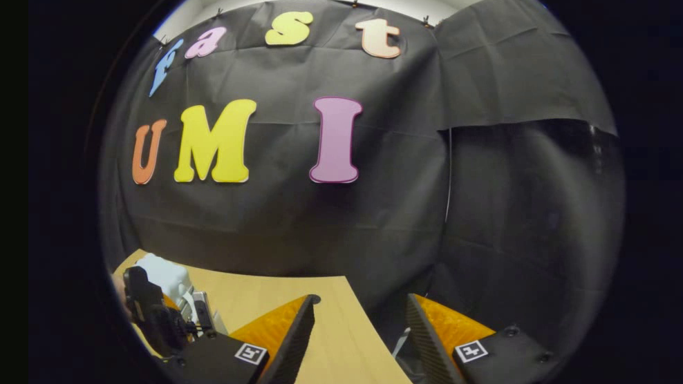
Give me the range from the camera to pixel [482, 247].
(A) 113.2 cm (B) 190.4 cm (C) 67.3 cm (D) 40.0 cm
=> C
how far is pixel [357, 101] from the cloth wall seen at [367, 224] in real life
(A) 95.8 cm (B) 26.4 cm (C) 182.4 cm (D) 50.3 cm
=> D
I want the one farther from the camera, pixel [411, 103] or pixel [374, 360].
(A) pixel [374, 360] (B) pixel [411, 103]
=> B
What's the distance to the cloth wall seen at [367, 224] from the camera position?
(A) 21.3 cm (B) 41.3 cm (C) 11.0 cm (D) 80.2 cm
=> D
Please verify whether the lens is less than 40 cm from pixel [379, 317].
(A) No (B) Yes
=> A
